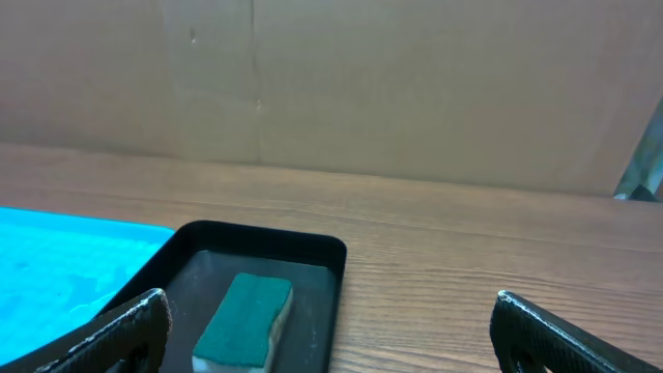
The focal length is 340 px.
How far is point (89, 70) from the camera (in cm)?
59.5
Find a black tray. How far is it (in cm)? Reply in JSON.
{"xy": [212, 250], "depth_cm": 39.4}
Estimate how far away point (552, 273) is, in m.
0.405
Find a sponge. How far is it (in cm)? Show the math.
Pixel: (235, 346)
Edge pixels: (213, 317), (279, 339)
Apparent size = sqrt((279 - 213)^2 + (339 - 317)^2) = 70 px
True size: about 5.7 cm
Distance from the camera = focal length * true size / apparent size = 340 * 5.7 / 70 = 27.7 cm
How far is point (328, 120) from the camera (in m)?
0.596
